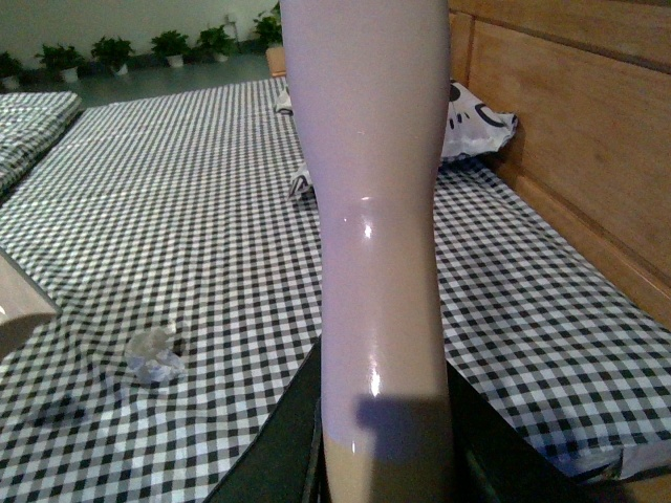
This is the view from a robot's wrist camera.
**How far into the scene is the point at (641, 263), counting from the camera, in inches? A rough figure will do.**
20 in

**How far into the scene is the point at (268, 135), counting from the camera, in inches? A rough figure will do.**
41 in

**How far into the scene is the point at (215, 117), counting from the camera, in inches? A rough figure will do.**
47 in

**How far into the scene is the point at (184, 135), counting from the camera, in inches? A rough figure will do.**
44 in

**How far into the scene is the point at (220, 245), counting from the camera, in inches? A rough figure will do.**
27 in

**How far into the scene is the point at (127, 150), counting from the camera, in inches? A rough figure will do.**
42 in

